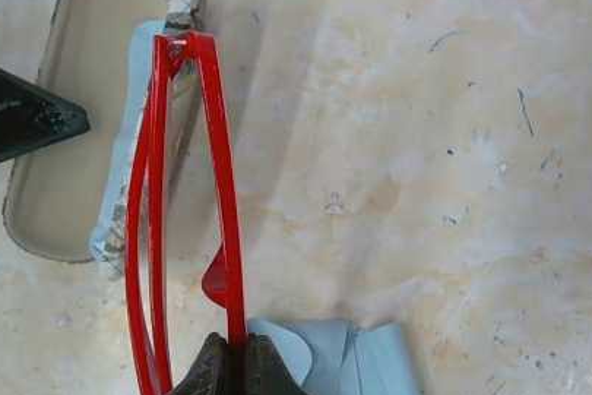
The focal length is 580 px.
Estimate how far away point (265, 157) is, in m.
0.311
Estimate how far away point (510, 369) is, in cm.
26.6
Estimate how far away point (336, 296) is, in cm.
29.3
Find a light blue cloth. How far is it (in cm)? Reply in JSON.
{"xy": [141, 41], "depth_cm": 30.5}
